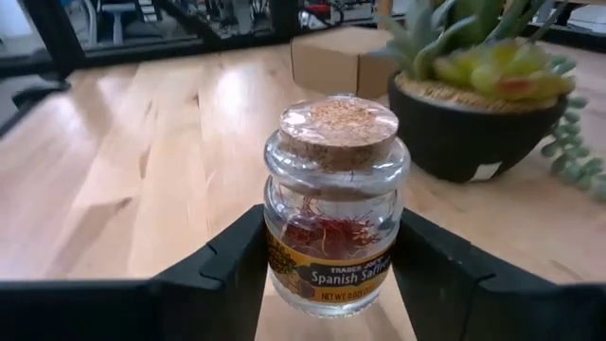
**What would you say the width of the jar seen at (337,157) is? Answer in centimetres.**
3.8 centimetres.

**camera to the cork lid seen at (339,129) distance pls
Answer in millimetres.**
73 millimetres.

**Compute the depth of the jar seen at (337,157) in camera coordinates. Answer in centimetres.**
6.8 centimetres.

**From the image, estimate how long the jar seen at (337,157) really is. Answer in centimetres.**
6.4 centimetres.

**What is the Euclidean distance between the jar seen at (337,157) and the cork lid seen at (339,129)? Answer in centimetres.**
0.9 centimetres.

